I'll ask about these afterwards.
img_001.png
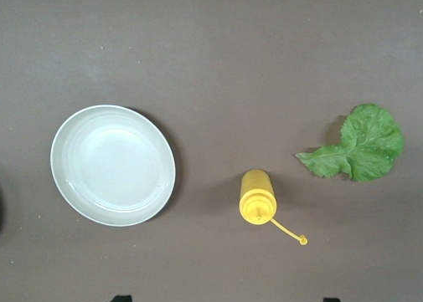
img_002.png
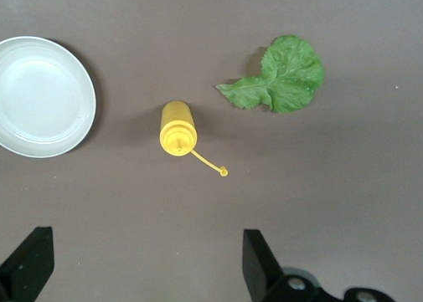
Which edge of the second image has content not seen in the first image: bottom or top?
bottom
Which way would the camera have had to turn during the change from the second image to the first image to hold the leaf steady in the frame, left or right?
right
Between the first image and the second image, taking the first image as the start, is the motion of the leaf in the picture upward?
yes
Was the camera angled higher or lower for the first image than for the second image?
higher
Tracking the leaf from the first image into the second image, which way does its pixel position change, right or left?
left
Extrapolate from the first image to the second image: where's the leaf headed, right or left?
left
